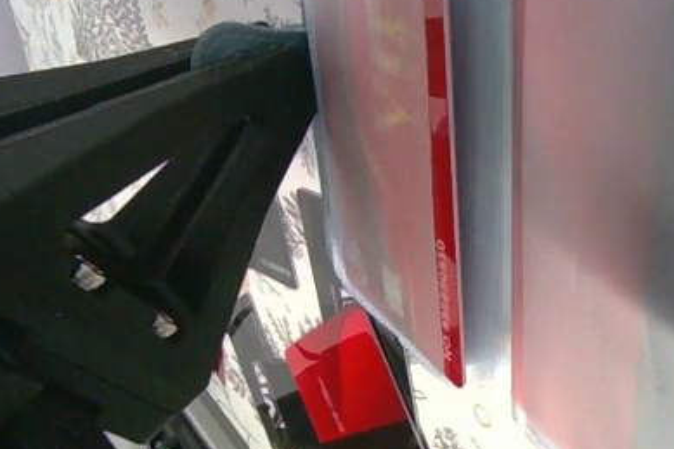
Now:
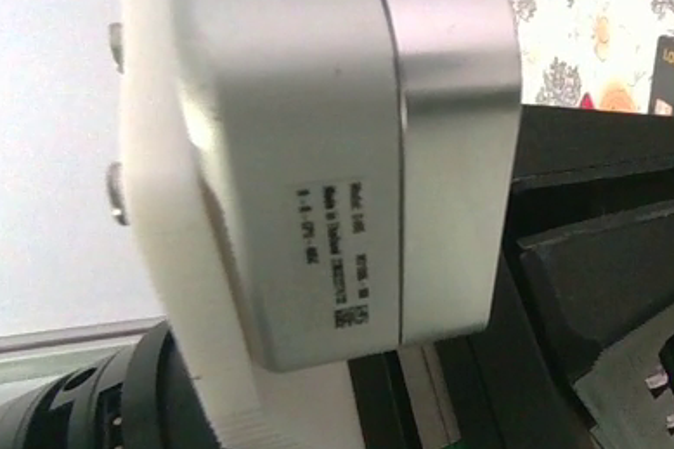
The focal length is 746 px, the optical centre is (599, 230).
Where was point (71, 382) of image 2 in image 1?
out of view
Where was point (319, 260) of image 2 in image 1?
out of view
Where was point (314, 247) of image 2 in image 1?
out of view
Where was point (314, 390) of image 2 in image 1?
out of view
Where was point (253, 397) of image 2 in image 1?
out of view
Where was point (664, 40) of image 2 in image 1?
hidden
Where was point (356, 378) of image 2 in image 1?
out of view
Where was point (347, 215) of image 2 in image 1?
out of view
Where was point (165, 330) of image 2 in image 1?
out of view
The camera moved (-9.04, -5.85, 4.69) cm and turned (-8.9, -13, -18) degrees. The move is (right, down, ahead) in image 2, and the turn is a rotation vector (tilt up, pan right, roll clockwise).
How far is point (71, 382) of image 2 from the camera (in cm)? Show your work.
Same point in image 1: out of view, so can't triangulate
Depth ≈ 12.9 cm
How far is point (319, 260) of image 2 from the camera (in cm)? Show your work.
Same point in image 1: out of view, so can't triangulate
Depth ≈ 6.3 cm
